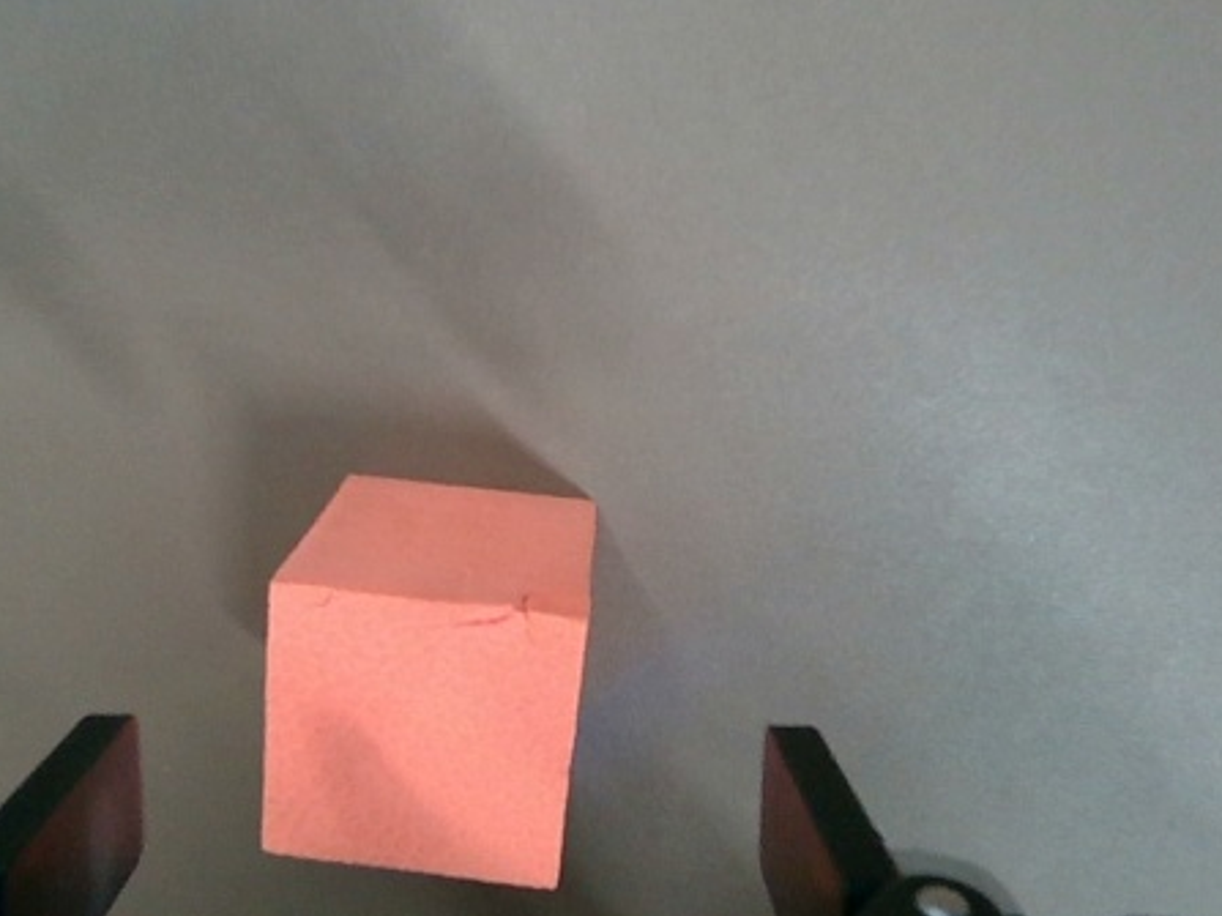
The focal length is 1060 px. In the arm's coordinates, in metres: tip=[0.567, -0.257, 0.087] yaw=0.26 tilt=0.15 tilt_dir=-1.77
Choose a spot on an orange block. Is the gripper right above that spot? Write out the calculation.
Orange block: pixel (430, 611)
Going straight down, the gripper lands at: (475, 675)
Error right in the image ~ -0.008 m
Error up in the image ~ 0.013 m
Image right, in the arm's axes = (cos(yaw), sin(yaw)) = (cos(0.26), sin(0.26)) = (0.966, 0.257)
Image up, in the arm's axes = (-sin(yaw), cos(yaw)) = (-0.257, 0.966)
Move = error right * image right + error up * image up = -0.008 * (0.966, 0.257) + 0.013 * (-0.257, 0.966) = (-0.011, 0.011) m
Goal = tip + move = (0.567, -0.257) + (-0.011, 0.011) = (0.556, -0.246) m
Length of the move = sqrt((-0.011)**2 + 0.011**2) = 0.016 m
Lined up (within 0.02 m)? 0.016 < 0.02, so yes
